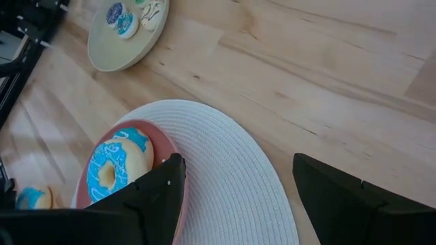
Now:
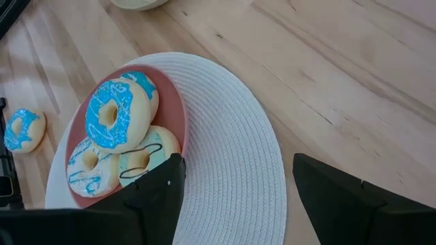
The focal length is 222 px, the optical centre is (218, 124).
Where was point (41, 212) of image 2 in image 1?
on the gripper
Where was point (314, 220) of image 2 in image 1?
on the gripper
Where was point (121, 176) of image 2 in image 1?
hidden
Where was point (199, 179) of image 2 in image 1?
[207, 217]
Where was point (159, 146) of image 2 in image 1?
hidden
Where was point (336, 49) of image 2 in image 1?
[302, 65]
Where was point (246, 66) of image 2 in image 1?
[226, 99]
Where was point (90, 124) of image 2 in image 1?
[92, 189]
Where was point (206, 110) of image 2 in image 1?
[199, 148]
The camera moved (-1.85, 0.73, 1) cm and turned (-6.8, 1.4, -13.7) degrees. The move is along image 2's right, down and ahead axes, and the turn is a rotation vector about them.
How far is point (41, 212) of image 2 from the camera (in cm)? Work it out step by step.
Same point in image 1: it moves with the camera, so can't triangulate
Estimated depth: about 3.6 cm
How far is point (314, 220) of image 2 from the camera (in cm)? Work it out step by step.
Same point in image 1: it moves with the camera, so can't triangulate
Estimated depth: about 8.8 cm
